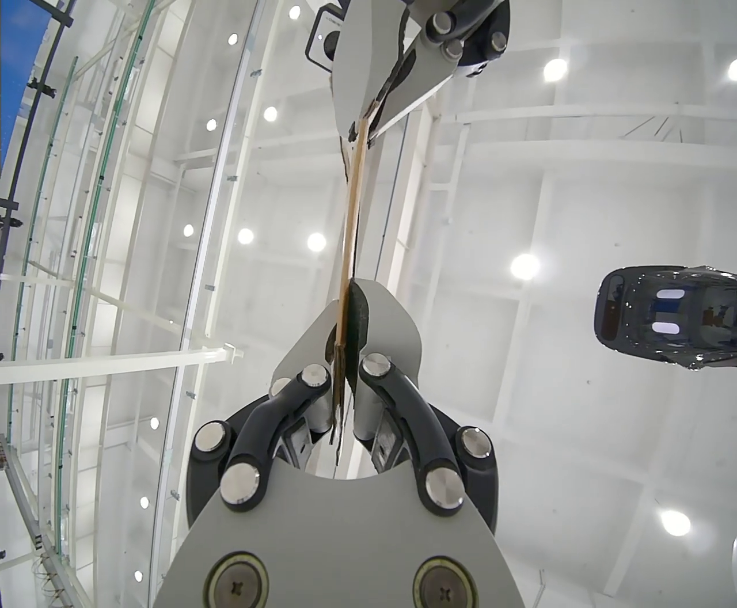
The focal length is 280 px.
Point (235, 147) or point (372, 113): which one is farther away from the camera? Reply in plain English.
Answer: Point (235, 147) is further away.
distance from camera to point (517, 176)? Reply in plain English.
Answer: The depth is 9.6 ft.
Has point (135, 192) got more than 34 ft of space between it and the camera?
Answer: no
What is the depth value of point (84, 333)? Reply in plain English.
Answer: Depth: 14.4 ft.
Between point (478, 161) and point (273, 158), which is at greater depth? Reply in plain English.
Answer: I think point (273, 158).
